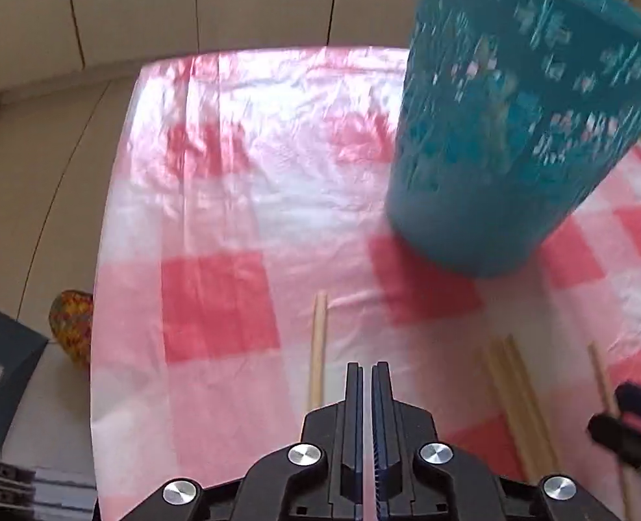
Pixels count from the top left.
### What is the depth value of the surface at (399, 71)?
Roughly 333 millimeters from the viewpoint.

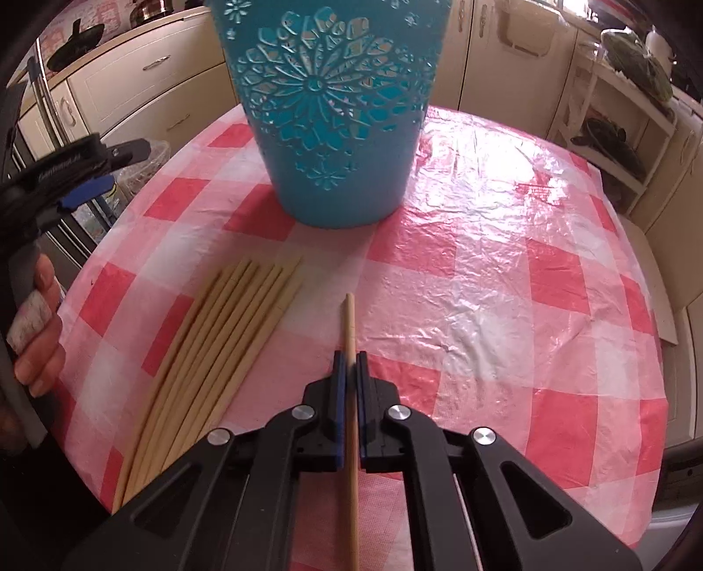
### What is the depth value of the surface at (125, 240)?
Roughly 179 millimeters from the viewpoint.

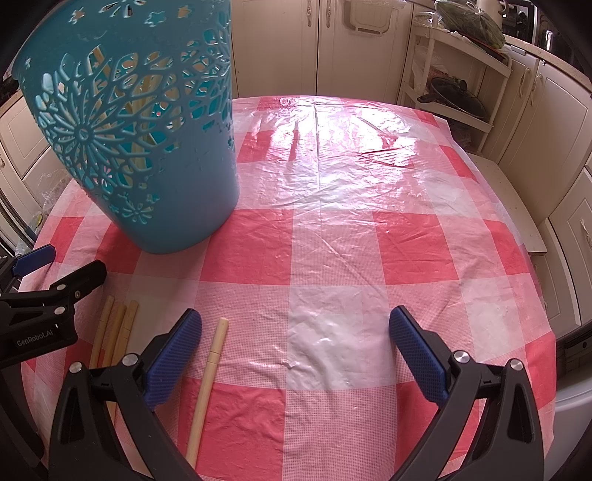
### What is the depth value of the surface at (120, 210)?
Roughly 94 millimeters from the viewpoint.

